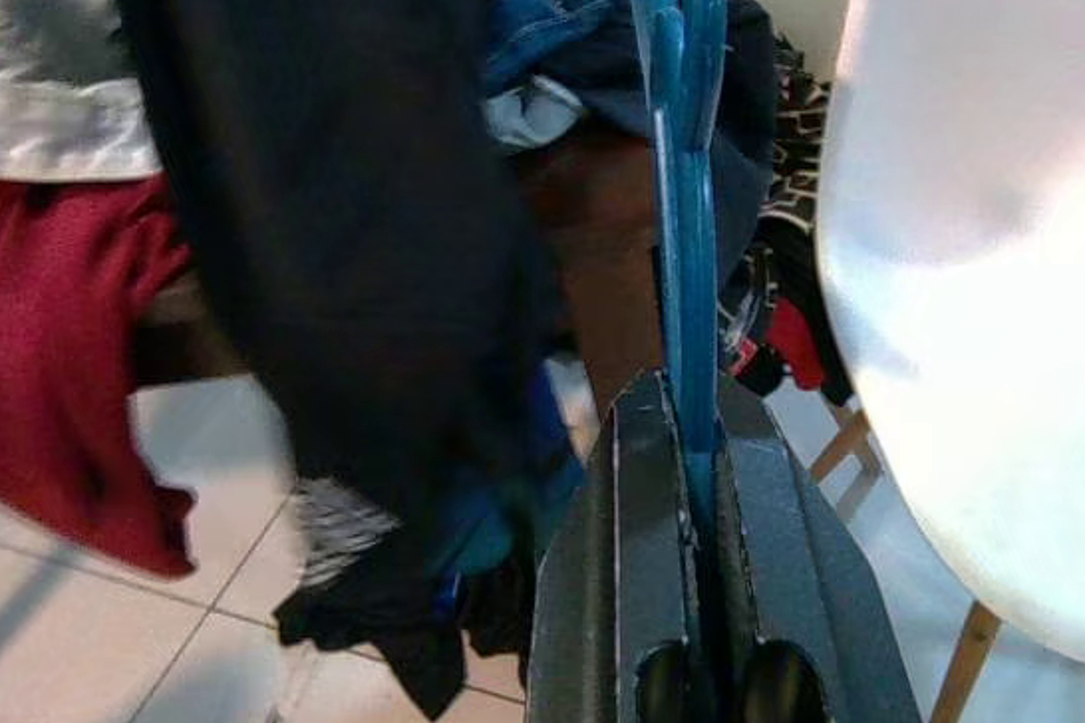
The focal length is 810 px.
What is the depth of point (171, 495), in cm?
38.2
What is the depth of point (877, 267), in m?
0.636
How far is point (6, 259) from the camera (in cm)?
31.7
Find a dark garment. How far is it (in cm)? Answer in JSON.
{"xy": [78, 257], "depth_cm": 31.6}
